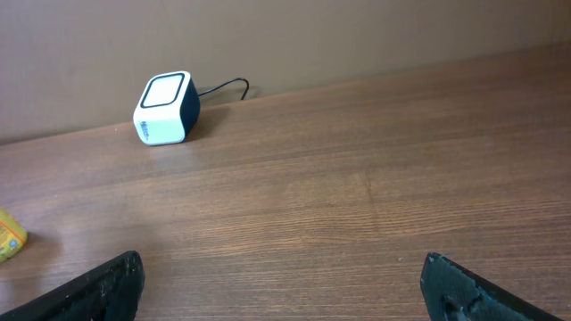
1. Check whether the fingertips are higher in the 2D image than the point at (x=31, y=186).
no
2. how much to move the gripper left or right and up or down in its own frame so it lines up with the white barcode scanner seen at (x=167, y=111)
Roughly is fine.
left by 19 cm and down by 5 cm
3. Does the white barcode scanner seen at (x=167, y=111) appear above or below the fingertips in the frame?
above
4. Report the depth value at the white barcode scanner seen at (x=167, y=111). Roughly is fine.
about 48 cm
